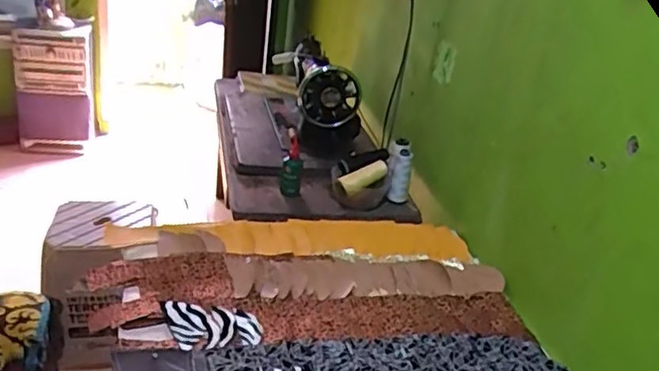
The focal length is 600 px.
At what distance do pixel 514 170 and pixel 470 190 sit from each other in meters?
0.189

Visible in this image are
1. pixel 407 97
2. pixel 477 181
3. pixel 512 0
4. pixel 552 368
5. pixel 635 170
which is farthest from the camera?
pixel 407 97

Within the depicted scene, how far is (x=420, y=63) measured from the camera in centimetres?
147.3

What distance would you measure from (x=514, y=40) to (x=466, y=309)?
1.506 ft

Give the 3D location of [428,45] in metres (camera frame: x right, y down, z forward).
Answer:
(0.232, -0.328, 1.420)

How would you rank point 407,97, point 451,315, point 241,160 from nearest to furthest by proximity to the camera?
point 451,315 → point 241,160 → point 407,97

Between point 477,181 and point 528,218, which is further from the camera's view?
point 477,181

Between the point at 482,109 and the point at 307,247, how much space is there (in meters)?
0.435

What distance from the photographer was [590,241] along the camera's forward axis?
83.4 cm

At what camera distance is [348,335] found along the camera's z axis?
87.1 cm

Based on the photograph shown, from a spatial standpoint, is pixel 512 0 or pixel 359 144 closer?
pixel 512 0

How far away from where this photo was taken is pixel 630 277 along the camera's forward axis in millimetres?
770

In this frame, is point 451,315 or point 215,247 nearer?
point 451,315

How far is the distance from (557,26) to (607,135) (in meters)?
0.211

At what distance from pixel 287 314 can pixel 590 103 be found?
1.725 feet

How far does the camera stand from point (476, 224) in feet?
3.826

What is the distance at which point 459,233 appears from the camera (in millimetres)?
1225

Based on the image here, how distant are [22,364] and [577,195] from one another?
1226 mm

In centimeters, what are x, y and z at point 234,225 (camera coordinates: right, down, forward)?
(-17.1, 7.2, 108.4)

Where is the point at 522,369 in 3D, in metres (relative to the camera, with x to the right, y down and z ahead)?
(0.271, 0.258, 0.851)

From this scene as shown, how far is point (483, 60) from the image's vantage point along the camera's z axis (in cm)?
115.2

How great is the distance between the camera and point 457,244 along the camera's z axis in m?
1.185

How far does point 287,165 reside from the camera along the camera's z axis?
1.280 meters
